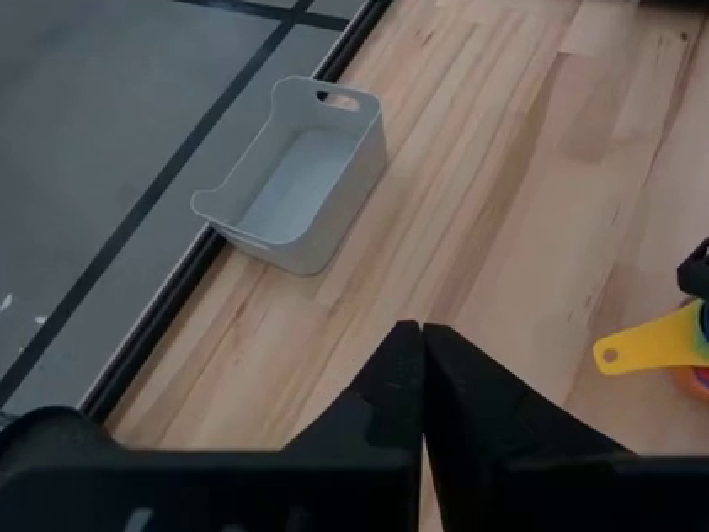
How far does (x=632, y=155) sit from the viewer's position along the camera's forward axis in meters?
0.55

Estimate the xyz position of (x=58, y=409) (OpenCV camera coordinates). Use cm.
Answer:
(-24.3, 11.8, 45.6)

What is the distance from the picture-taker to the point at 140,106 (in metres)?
2.19

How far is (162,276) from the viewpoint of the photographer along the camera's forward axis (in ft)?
5.71

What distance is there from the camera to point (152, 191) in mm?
1941

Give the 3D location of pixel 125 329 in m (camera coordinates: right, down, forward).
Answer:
(-0.694, 0.191, 1.679)

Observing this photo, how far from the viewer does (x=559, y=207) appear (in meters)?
0.54

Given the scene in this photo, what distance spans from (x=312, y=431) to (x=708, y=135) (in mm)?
613

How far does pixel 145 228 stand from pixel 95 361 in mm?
469

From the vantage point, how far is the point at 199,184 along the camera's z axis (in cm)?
189.9

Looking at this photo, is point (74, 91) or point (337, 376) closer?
point (337, 376)

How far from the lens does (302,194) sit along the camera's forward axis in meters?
0.62

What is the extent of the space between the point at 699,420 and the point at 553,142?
30.6 centimetres

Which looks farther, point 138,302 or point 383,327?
point 138,302

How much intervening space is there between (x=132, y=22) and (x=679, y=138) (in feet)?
8.49

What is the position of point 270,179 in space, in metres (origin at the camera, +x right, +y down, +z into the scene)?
(-0.099, -0.102, 0.645)

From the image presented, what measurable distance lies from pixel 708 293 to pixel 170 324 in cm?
48.7

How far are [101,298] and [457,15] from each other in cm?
147.2

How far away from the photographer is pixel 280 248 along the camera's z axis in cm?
51.7

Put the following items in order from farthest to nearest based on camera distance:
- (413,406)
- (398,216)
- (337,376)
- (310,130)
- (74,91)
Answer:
(74,91) > (310,130) > (398,216) > (337,376) > (413,406)

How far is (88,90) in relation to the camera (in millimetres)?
2329

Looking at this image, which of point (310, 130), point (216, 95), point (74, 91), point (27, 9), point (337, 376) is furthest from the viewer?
point (27, 9)

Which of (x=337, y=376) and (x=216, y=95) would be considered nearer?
(x=337, y=376)
